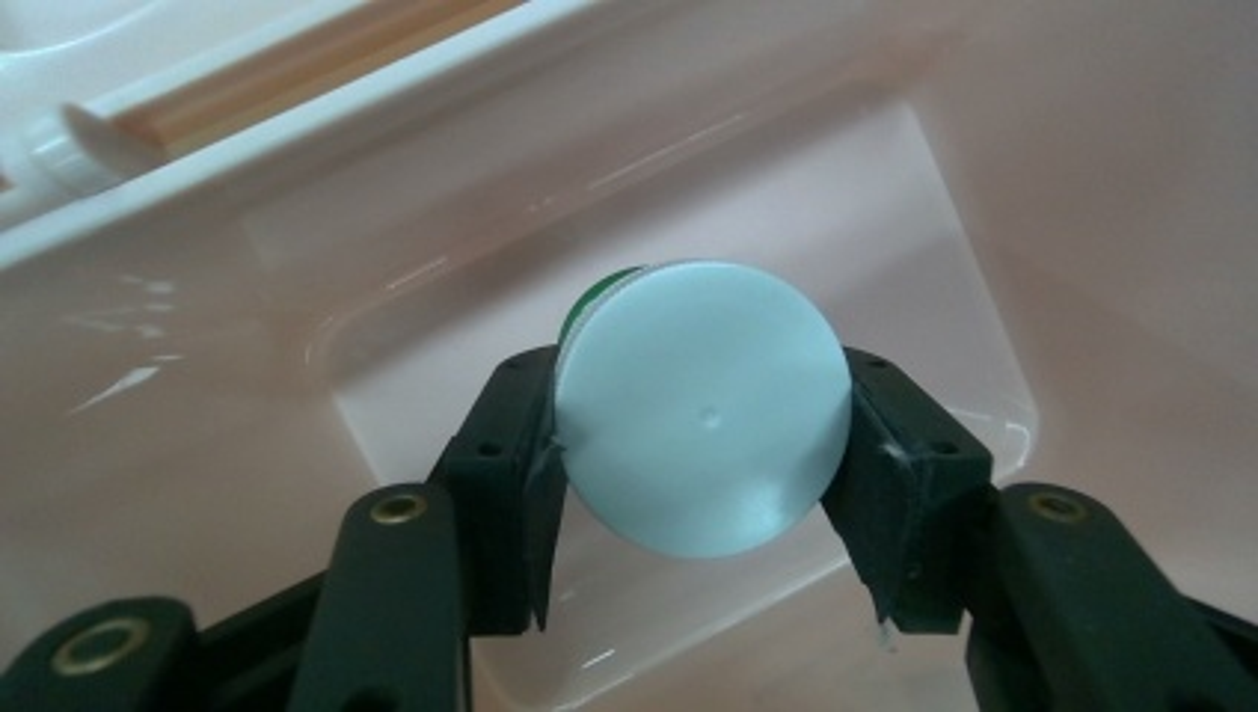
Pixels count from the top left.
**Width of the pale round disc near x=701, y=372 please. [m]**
0.040

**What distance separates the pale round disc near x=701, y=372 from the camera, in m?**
0.086

